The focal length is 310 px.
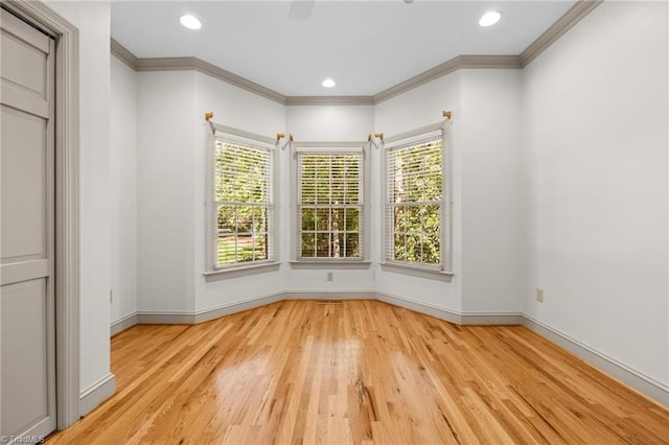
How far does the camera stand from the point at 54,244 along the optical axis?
1.63 meters

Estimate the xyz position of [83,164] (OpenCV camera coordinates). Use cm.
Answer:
(-141, -33, 174)

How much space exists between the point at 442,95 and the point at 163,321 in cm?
394

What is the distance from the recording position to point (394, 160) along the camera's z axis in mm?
4047

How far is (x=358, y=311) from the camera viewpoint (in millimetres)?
3719

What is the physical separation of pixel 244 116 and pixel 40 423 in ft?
10.7

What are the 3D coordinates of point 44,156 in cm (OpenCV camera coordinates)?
(-149, -34, 159)

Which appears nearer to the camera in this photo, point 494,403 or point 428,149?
point 494,403

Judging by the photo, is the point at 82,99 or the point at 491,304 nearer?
the point at 82,99

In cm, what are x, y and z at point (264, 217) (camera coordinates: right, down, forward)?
(-91, -6, 407)

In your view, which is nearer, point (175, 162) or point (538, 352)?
point (538, 352)

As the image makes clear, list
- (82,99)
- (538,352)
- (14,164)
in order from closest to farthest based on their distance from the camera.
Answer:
(14,164) → (82,99) → (538,352)

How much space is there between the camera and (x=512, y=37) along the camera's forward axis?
9.70 feet

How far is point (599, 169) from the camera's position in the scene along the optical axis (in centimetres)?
232

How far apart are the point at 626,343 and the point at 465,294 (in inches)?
52.6

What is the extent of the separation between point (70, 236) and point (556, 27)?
13.0 feet

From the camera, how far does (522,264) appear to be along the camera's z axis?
3273 millimetres

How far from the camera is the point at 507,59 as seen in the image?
3275mm

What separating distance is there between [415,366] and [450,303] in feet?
4.23

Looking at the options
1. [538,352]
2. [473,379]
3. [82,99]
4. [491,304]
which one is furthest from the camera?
[491,304]

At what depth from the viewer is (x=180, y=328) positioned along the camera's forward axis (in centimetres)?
318

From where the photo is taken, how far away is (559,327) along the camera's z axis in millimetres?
2734

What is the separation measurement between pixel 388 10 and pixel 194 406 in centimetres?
321
